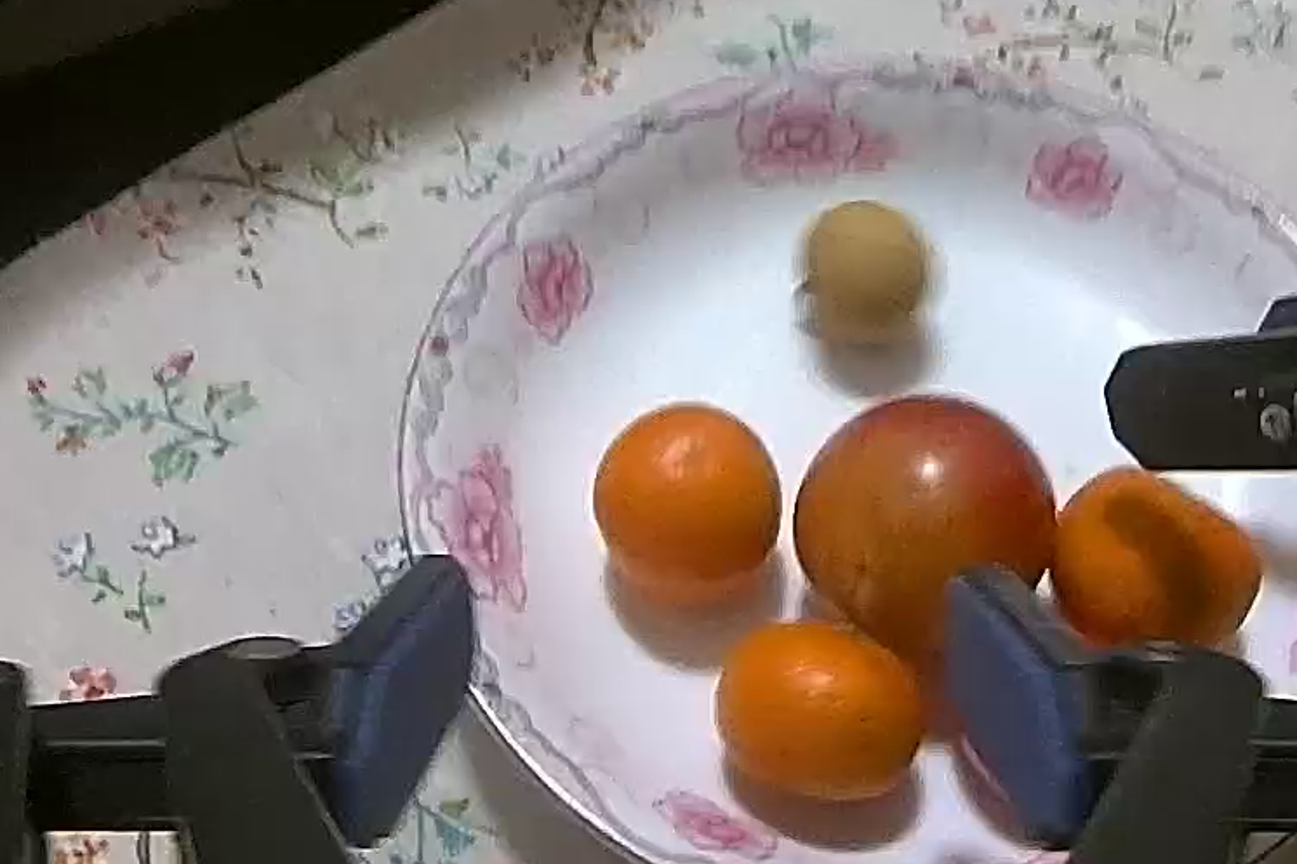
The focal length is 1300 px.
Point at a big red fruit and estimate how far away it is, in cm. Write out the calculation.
Pixel: (924, 525)
Edges: (825, 605), (1019, 434)
Size in pixels = √((1019 − 825)² + (605 − 434)²) = 259 px
Real size ≈ 4.2 cm
Depth = focal length × real size ÷ size in pixels = 1300 × 4.2 ÷ 259 = 21.1 cm
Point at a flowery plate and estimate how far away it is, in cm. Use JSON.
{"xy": [532, 299], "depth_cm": 24.6}
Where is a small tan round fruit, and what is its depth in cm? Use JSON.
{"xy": [866, 265], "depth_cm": 25.1}
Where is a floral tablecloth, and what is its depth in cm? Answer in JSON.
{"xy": [202, 369], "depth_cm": 26.3}
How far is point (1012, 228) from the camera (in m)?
0.275
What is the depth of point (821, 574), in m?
0.208
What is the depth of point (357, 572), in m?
0.235
